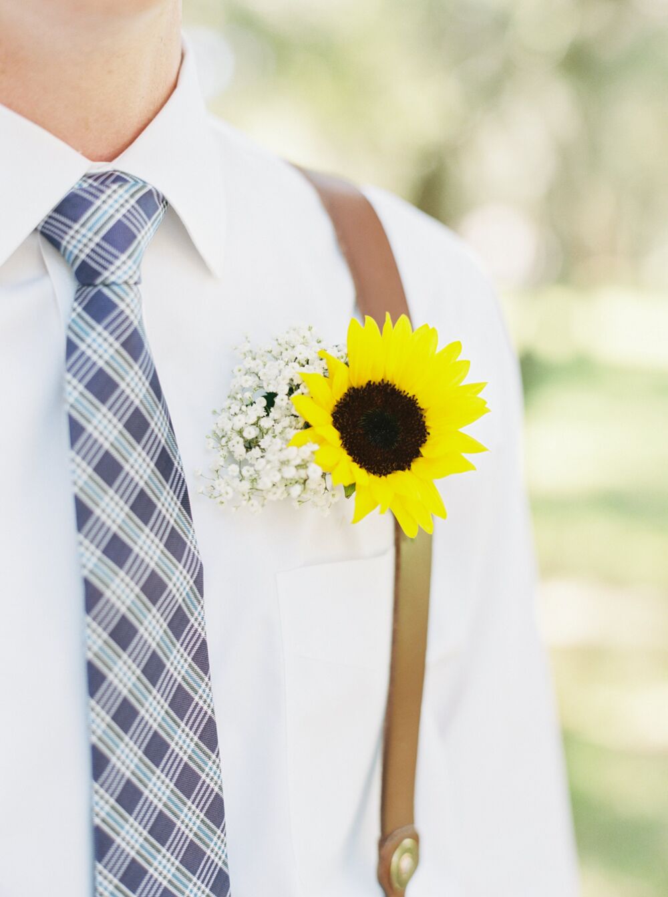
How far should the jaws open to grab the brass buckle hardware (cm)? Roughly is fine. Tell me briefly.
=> About 1 cm across.
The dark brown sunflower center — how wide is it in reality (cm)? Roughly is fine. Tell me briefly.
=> About 4 cm.
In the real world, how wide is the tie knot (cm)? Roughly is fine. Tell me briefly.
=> Around 4 cm across.
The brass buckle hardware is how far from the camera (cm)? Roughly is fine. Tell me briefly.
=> Looks like 58 cm.
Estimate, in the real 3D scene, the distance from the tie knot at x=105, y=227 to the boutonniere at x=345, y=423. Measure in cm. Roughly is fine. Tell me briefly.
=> Around 12 cm.
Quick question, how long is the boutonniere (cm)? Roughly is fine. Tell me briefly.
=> About 11 cm, I think.
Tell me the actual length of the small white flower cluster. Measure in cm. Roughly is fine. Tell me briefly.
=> Roughly 7 cm at its longest.
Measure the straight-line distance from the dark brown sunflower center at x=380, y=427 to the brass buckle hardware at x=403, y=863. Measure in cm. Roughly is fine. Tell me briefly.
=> Straight line: 19 cm.
